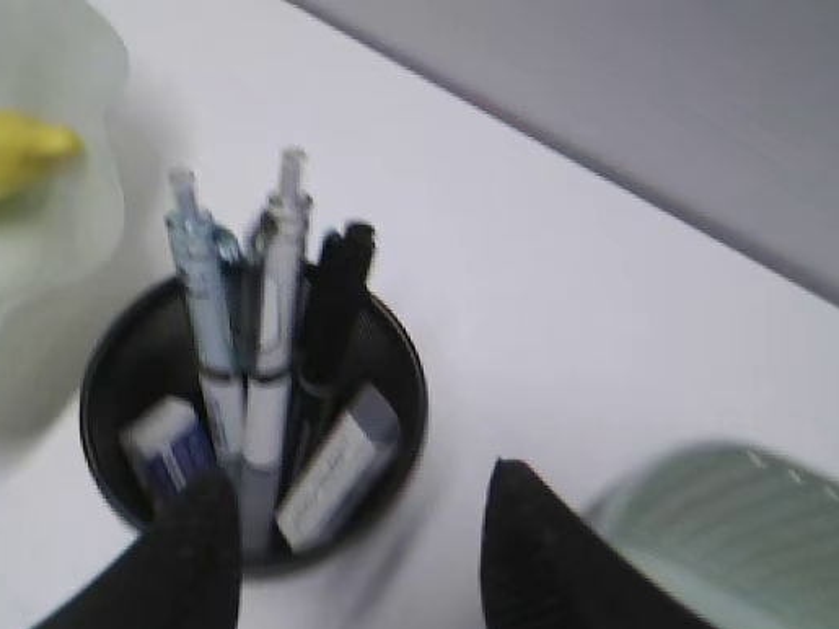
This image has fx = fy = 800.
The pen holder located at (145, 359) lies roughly 101 mm from the fingertips.
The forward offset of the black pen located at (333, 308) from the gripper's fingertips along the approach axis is 88 mm.
